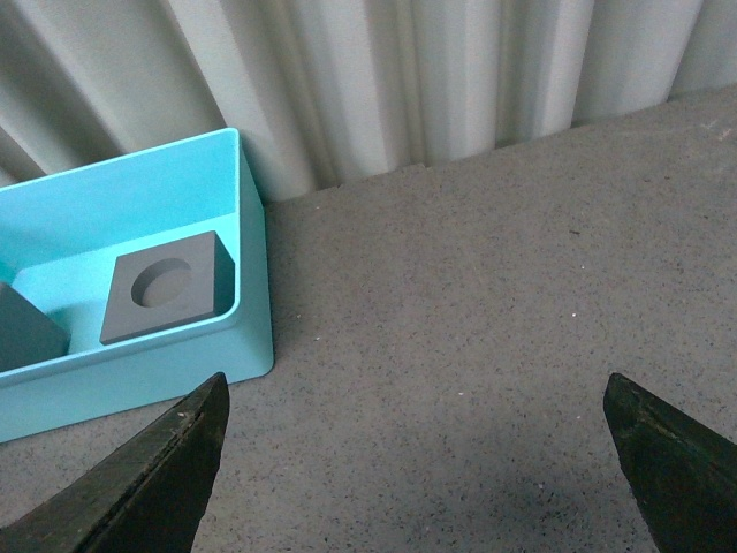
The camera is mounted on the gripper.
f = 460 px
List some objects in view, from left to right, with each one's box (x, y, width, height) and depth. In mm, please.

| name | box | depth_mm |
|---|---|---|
| light blue bin | [0, 129, 273, 312] | 506 |
| dark gray block | [0, 282, 69, 90] | 385 |
| dark gray block | [100, 232, 135, 112] | 376 |

